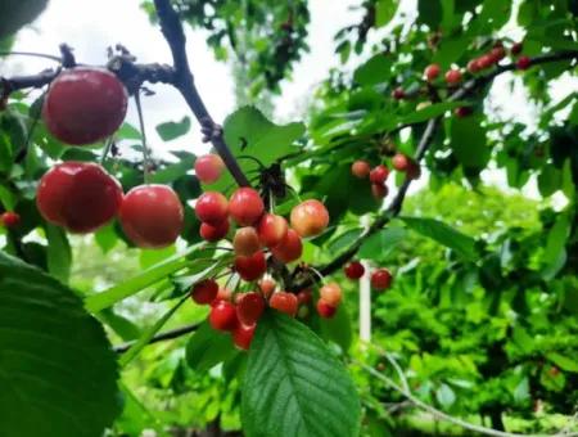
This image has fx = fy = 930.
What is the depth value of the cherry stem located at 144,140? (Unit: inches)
10.7
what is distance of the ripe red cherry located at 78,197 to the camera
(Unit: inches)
10.1
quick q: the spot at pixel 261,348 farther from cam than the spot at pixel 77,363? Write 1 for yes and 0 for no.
1
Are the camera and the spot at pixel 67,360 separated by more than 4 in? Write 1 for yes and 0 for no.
1
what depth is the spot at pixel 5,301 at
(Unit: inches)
8.6
